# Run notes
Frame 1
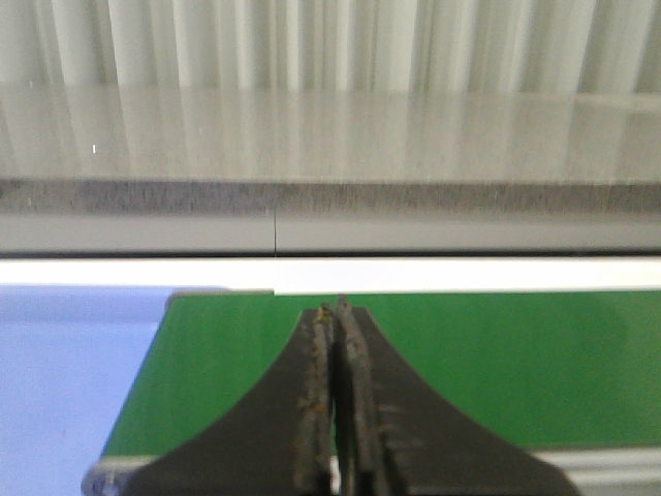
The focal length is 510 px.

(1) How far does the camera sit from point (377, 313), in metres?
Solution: As far as I can tell, point (377, 313) is 0.357 m from the camera.
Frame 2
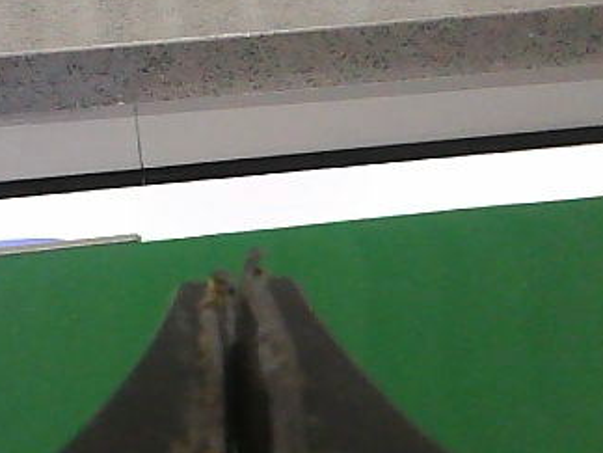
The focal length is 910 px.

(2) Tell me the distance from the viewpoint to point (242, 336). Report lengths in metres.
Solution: Point (242, 336) is at a depth of 0.113 m.
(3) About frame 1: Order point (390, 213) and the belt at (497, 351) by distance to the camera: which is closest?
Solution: Weighing point (390, 213) against the belt at (497, 351) for camera distance, the nearer is the belt at (497, 351).
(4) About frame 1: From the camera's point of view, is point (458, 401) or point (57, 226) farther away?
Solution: As for point (57, 226) and point (458, 401), the farther away is point (57, 226).
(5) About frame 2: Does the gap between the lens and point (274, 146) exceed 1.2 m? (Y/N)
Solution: N
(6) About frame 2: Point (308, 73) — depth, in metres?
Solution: Point (308, 73) sits 0.546 m from the camera.
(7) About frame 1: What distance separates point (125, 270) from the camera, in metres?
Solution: The camera depth at point (125, 270) is 0.543 m.
